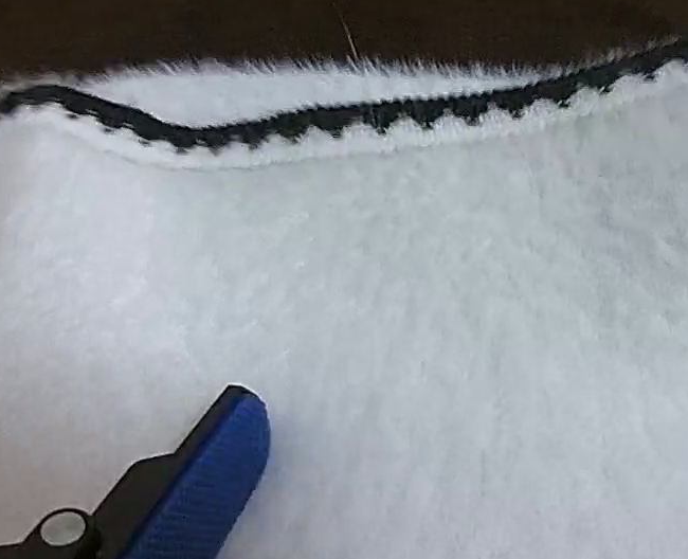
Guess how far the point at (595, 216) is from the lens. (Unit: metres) roughly 0.125 metres
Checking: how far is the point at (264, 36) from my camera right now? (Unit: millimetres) roughly 222 millimetres
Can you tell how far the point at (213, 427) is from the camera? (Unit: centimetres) roughly 10.7 centimetres
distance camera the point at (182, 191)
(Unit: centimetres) roughly 15.6 centimetres
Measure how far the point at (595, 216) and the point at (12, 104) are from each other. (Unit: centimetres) roughly 15.7 centimetres
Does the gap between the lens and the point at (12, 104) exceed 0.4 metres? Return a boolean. false
